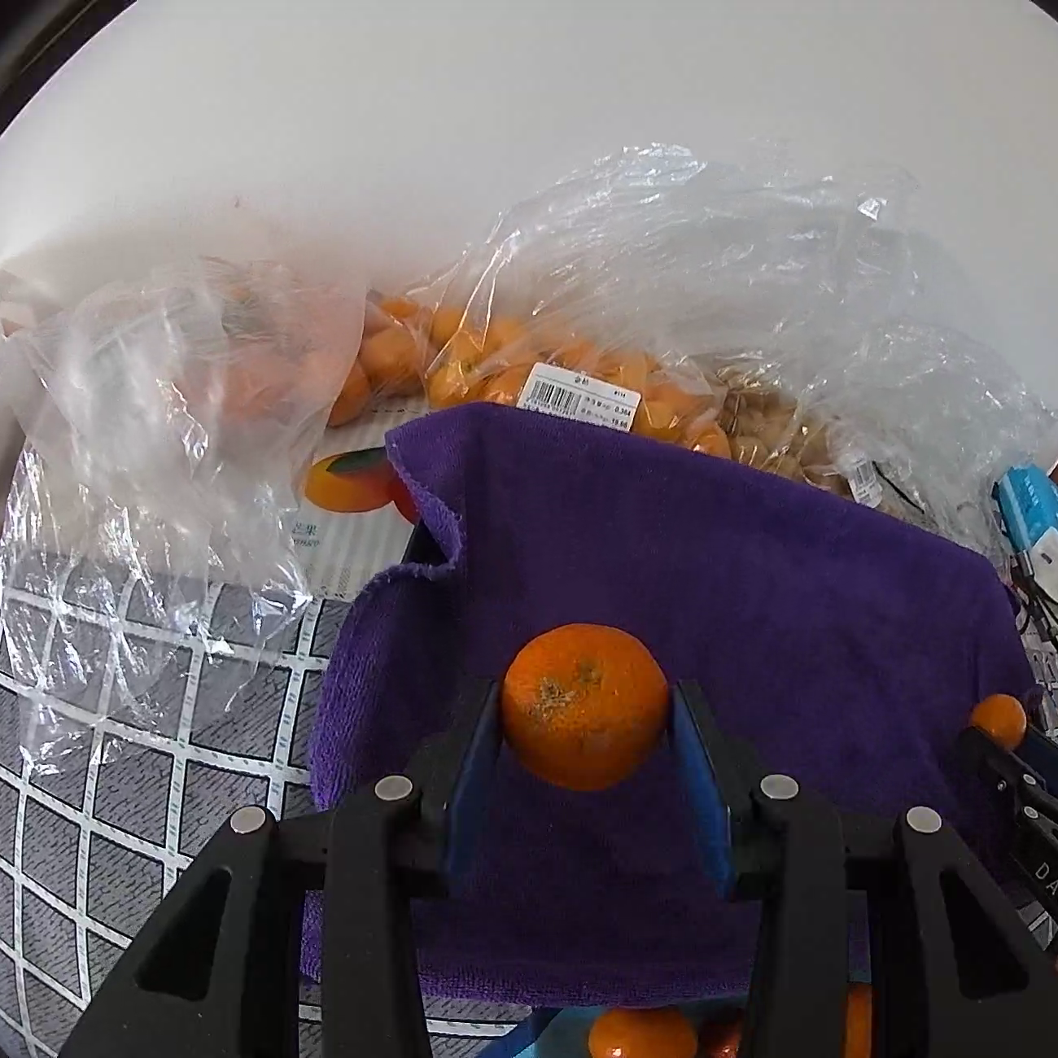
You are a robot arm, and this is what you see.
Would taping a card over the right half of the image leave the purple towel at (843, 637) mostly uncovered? no
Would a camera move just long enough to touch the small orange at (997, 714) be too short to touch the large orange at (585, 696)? no
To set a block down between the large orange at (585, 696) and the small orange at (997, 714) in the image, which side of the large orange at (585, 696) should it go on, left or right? right
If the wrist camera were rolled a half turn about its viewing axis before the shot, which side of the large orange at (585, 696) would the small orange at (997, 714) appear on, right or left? left
